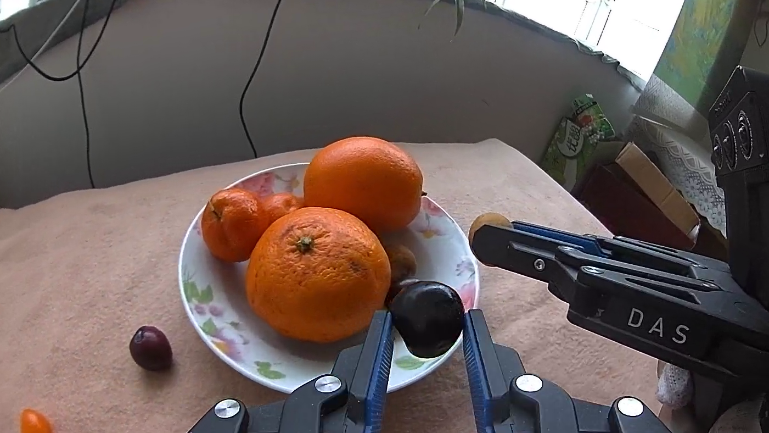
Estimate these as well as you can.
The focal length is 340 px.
For a two-finger grasp, how wide is the dark plum at <427, 310>, in m?
Answer:
About 0.025 metres.
Give the depth of the white flowered plate at <222, 317> relative to the camera. Use m.
Answer:
I'd say 0.142 metres.
If I drew a straight line from the dark plum at <427, 310> to the white flowered plate at <222, 317>, how long would it be, in m?
Answer:
I get 0.107 metres.
